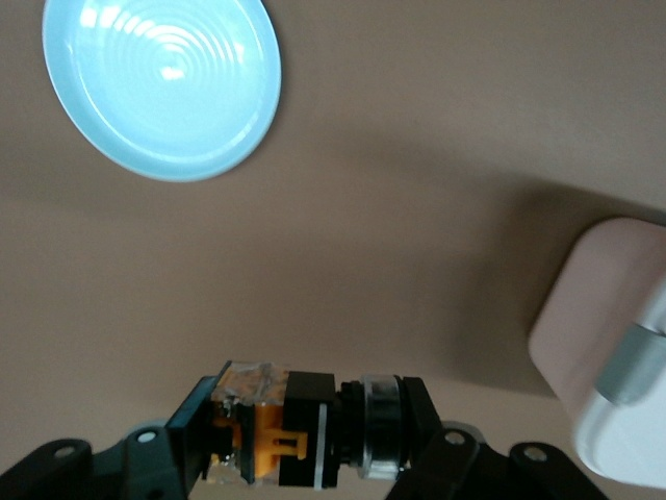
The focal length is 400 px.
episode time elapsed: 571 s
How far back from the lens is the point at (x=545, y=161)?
Maybe 0.400 m.
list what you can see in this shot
A round plate, black gripper fingers, a small part with black, orange and clear sections, and a pink and white rounded container with a grey latch.
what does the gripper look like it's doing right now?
It seems to be holding or picking up a small black, orange and clear part between its black fingers.
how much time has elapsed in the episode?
571 s
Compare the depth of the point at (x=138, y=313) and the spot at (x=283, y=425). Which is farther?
The point at (x=138, y=313).
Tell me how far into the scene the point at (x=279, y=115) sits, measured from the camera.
0.363 m or so.
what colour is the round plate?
The plate is light blue.
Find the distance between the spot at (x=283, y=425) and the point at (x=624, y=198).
The distance is about 0.451 m.
